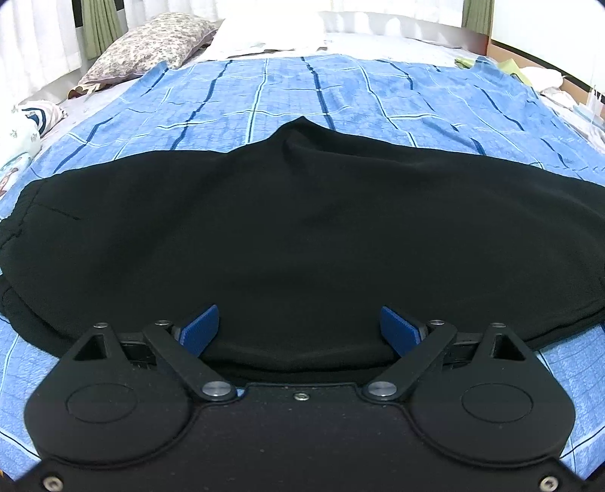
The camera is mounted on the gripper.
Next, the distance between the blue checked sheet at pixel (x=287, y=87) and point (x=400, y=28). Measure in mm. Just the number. 1412
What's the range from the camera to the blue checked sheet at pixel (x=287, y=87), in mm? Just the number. 455
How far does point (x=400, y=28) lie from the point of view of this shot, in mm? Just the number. 1265
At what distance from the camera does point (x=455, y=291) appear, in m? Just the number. 0.161
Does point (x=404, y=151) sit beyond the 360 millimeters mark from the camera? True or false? False
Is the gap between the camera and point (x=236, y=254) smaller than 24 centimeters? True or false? True
